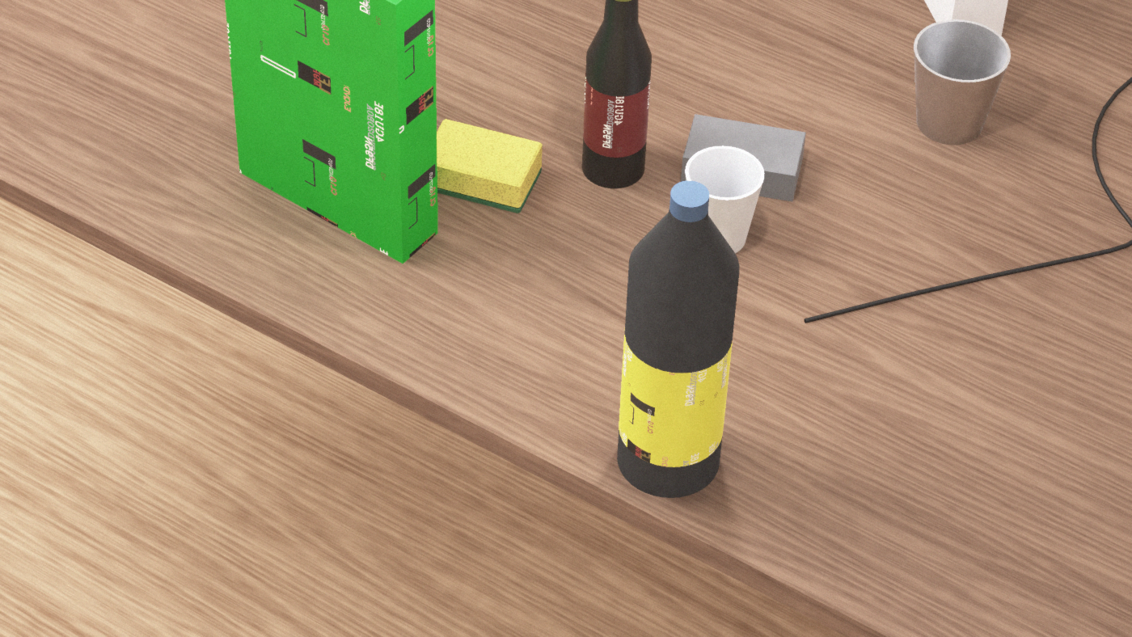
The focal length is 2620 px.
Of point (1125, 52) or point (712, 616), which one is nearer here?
point (1125, 52)

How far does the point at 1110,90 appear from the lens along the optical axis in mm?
2595

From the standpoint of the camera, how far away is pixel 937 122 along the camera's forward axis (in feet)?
8.247

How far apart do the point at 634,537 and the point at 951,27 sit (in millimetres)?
812

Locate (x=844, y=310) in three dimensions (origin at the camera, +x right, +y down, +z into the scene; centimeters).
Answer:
(25.2, -0.8, 236.9)

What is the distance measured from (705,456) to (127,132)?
0.693 m

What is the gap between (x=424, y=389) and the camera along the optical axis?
2.294 meters

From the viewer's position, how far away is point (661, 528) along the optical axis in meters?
2.207

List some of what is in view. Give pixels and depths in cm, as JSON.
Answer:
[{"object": "sponge", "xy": [486, 166], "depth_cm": 244.2}, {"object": "cup", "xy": [956, 78], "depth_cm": 255.8}]

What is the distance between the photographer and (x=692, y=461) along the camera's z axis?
2.186m

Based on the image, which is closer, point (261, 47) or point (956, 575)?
point (956, 575)

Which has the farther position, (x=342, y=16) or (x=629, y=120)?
(x=629, y=120)

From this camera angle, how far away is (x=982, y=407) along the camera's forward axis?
2.297 meters

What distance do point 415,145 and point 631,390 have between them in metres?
0.329

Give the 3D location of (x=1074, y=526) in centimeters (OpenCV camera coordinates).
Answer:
(42.7, 17.5, 220.5)

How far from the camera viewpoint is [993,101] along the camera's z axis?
98.97 inches

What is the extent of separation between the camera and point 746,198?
2359mm

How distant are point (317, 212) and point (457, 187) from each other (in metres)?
0.132
